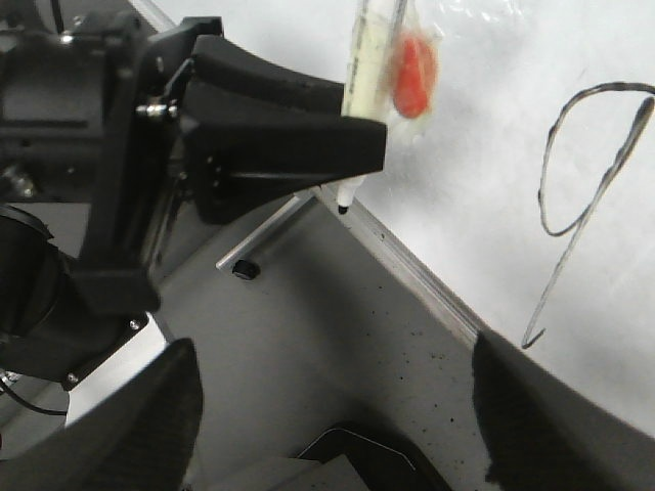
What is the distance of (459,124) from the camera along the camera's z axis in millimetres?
241

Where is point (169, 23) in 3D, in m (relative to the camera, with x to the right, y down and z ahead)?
(-0.149, -0.194, 0.463)

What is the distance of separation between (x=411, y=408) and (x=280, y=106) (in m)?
1.06

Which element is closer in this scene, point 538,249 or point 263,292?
point 538,249

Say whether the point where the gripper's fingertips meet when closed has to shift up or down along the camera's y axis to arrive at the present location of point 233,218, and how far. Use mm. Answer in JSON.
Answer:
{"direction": "up", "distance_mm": 38}

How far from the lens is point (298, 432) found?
1.20 m

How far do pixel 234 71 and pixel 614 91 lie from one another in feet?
0.46

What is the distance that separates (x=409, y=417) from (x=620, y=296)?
1.00 m

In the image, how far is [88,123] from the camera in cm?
16.0

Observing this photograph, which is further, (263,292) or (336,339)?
(263,292)

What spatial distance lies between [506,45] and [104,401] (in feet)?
0.67

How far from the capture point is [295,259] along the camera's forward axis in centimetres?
137.5

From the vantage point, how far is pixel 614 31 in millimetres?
183

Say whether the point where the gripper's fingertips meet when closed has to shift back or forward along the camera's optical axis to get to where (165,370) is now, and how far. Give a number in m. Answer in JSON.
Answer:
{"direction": "back", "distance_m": 0.021}

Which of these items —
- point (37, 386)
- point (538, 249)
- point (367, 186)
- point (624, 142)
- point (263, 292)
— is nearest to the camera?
point (624, 142)

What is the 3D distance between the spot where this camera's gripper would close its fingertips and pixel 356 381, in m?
1.13

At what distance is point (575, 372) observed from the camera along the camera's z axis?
0.22 metres

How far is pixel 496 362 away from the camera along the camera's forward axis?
98mm

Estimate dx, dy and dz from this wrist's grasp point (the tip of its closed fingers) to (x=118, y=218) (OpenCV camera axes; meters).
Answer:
(-0.060, -0.036, 0.023)

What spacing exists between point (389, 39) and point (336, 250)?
1187 millimetres

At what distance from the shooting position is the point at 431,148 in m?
0.26

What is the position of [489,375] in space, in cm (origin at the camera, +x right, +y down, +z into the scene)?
(3.2, 2.9, 10.2)

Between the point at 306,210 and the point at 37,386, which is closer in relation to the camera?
the point at 37,386

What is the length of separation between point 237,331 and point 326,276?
11.27 inches

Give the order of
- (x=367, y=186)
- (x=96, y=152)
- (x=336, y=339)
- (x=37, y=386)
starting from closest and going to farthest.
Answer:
1. (x=96, y=152)
2. (x=367, y=186)
3. (x=37, y=386)
4. (x=336, y=339)

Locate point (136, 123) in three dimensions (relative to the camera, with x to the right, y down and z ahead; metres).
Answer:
(-0.061, -0.035, 0.157)

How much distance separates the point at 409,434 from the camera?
1109mm
